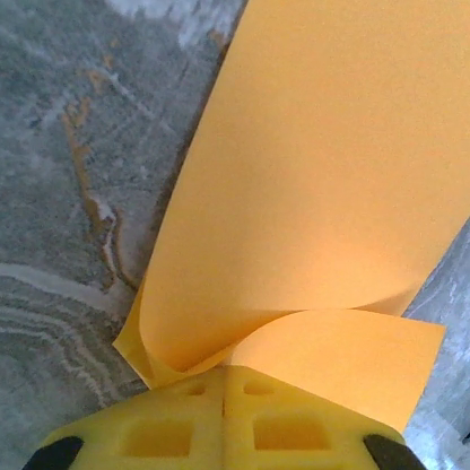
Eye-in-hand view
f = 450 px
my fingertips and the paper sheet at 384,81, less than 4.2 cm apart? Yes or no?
No.

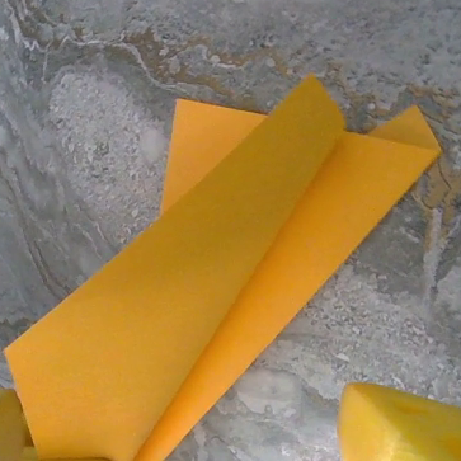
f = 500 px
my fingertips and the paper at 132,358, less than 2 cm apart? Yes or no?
No.

